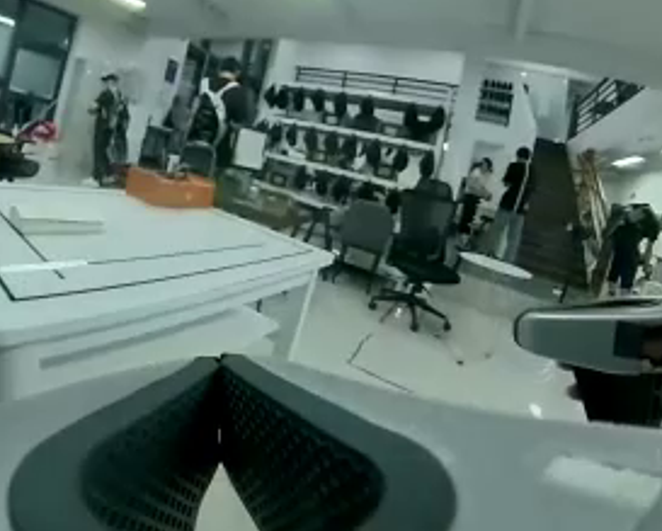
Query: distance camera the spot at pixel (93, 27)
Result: about 370.6 cm
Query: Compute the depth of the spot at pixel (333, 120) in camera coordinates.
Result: about 366.9 cm
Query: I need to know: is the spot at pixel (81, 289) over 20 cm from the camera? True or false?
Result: true
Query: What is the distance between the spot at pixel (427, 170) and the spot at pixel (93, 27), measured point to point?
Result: about 489.3 cm
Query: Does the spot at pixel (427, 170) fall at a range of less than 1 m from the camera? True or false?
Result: false
